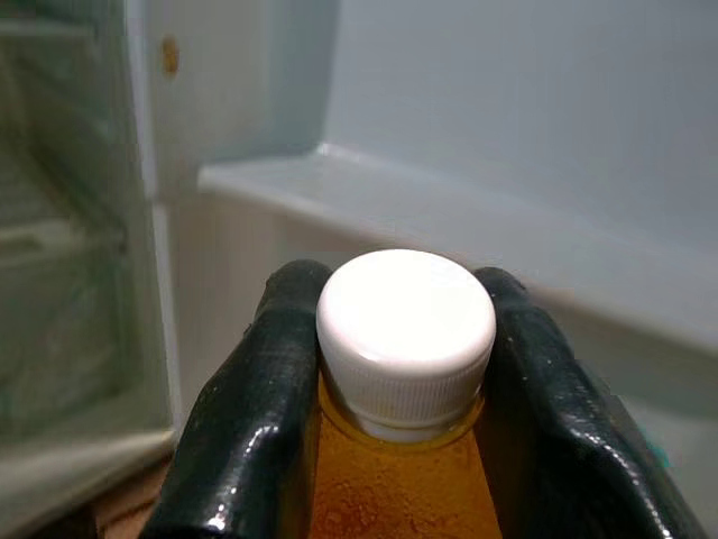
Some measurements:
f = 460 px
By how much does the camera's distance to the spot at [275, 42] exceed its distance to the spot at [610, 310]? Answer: 4.1 centimeters
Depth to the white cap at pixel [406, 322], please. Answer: 6.9 centimeters
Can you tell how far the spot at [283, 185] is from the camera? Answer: 21.1 centimeters
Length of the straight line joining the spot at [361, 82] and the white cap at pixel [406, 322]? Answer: 18.9 centimeters
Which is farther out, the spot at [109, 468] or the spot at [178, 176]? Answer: The spot at [109, 468]
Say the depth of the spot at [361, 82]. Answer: 22.9 centimeters
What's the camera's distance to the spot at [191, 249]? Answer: 23.0 centimeters
